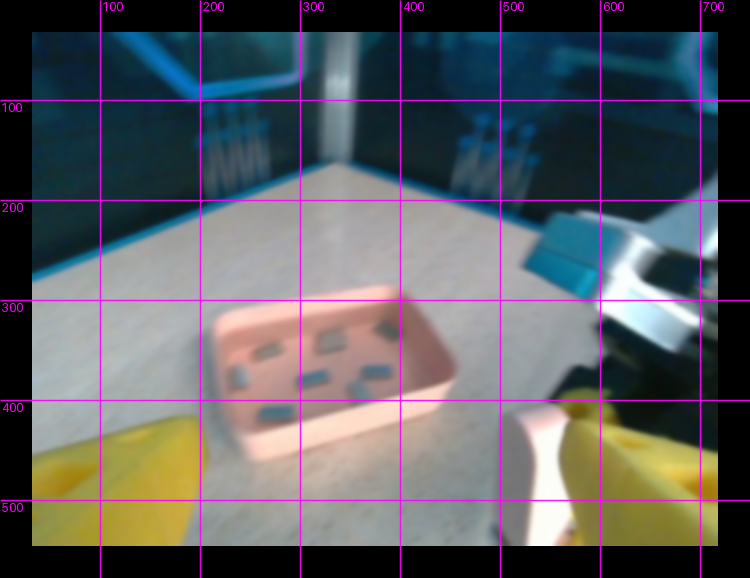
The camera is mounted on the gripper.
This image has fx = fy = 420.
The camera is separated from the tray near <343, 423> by 30.0 cm.
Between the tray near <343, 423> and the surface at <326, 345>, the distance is 10.8 cm.
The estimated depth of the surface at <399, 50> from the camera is 67.3 cm.
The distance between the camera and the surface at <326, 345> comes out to 39.7 cm.
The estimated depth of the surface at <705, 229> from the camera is 10.1 cm.
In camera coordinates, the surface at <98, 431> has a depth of 30.6 cm.
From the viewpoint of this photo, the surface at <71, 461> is 7.1 cm away.
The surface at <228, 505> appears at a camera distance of 27.2 cm.
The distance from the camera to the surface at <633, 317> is 11.2 cm.
